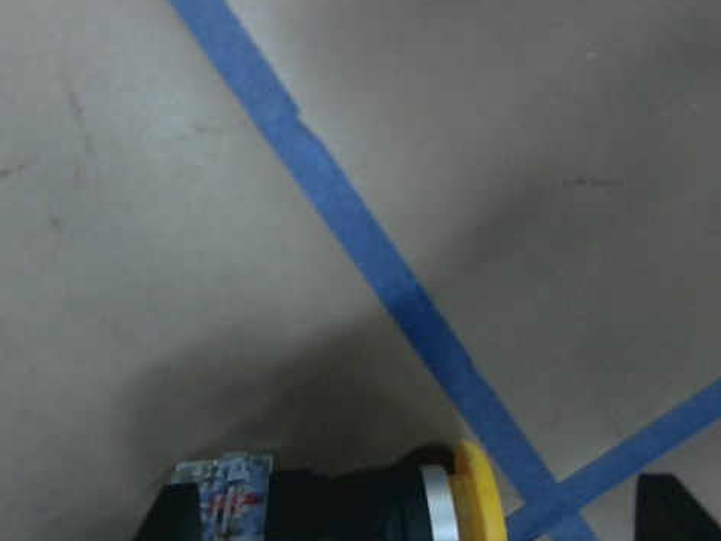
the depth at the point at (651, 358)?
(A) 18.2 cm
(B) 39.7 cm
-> A
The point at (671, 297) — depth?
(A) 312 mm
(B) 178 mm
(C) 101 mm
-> B
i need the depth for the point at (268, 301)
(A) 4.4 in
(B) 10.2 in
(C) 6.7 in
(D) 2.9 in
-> C
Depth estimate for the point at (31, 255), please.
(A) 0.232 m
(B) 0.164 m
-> B
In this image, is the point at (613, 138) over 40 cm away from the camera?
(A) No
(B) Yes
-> A
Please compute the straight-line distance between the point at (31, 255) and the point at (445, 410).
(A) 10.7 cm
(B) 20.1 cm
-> A
